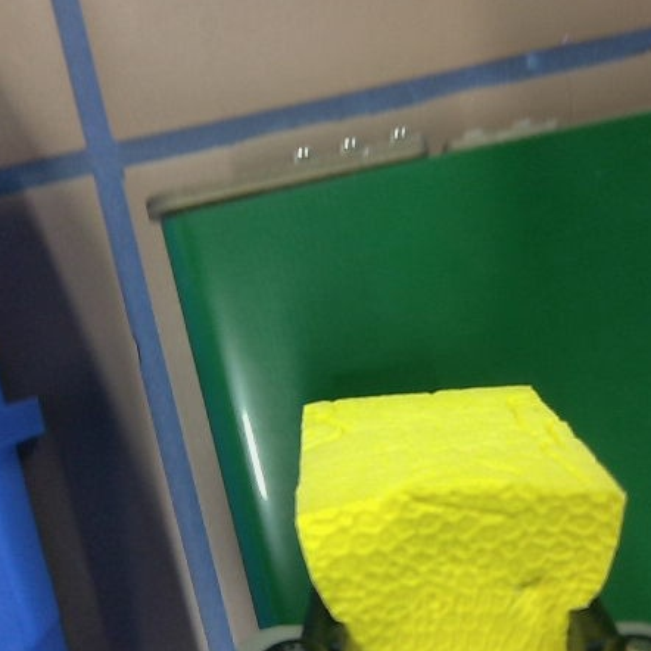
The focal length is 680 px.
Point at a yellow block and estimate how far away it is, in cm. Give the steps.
Pixel: (458, 517)
Opposite edges: (302, 544), (616, 544)
Size in pixels = 616 - 302 = 314 px
Real size ≈ 5.8 cm
Depth = focal length * real size / size in pixels = 680 * 5.8 / 314 = 12.6 cm
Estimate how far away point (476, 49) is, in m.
0.26
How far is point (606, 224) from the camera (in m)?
0.20
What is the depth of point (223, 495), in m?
0.27
